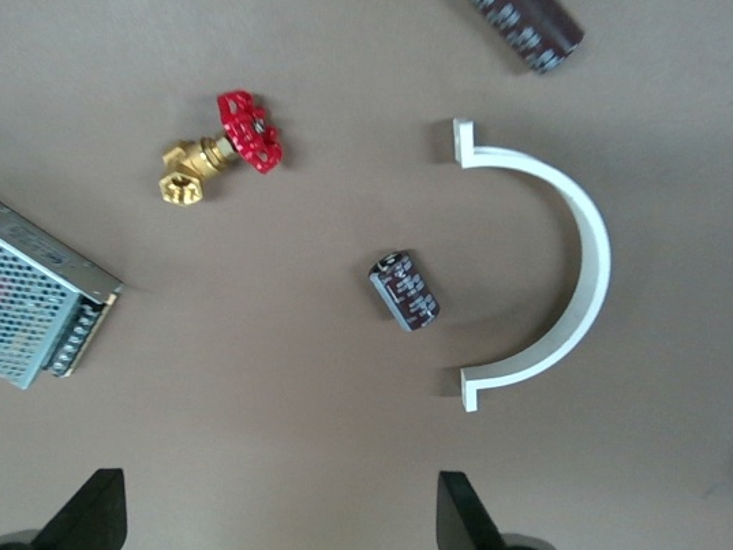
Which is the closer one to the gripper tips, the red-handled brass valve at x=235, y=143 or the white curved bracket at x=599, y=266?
red-handled brass valve
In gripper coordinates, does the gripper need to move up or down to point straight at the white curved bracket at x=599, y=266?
up
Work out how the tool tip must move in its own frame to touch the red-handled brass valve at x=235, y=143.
1.3 inches to the left, 5.4 inches up and 5.6 inches forward
